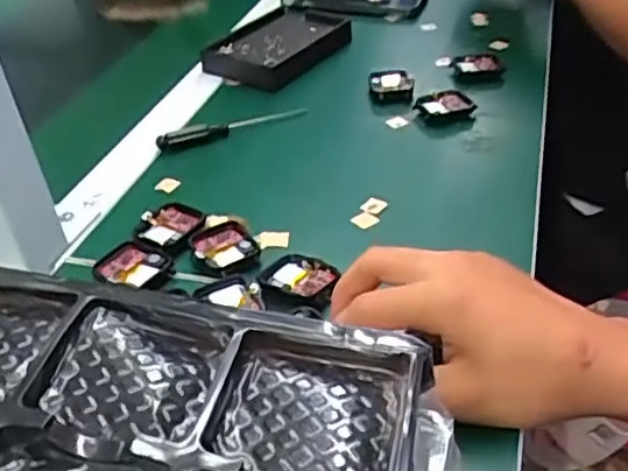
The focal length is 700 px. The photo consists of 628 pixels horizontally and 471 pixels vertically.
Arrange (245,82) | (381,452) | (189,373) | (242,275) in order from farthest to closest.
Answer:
(245,82) → (242,275) → (189,373) → (381,452)

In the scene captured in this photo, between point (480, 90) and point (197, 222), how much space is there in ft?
0.934

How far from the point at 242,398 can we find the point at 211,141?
0.393 metres

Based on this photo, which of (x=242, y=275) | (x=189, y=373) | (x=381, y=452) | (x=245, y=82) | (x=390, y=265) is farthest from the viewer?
(x=245, y=82)

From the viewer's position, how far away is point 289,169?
620 mm

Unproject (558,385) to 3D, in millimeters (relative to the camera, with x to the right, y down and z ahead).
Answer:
(112, 69, 315)

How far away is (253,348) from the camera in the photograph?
22.0 centimetres

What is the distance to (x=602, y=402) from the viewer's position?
1.047 feet

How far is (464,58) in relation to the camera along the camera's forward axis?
64.1 cm

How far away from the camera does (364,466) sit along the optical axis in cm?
18.8

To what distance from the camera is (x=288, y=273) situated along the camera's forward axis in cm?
42.3

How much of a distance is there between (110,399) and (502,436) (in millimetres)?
198

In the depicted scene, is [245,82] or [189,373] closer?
[189,373]

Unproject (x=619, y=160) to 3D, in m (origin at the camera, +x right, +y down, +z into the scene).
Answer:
(0.395, -0.097, 0.888)

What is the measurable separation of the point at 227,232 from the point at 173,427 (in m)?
0.265

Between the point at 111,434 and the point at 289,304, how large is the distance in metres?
0.201

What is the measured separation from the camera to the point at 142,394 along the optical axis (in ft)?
0.678

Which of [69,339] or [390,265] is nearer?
[69,339]

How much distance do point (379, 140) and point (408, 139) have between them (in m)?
0.027

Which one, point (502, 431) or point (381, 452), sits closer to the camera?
point (381, 452)

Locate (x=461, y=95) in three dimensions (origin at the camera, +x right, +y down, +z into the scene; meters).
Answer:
(0.127, -0.121, 0.595)

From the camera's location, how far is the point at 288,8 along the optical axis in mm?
794

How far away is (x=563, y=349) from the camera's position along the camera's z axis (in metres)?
0.316
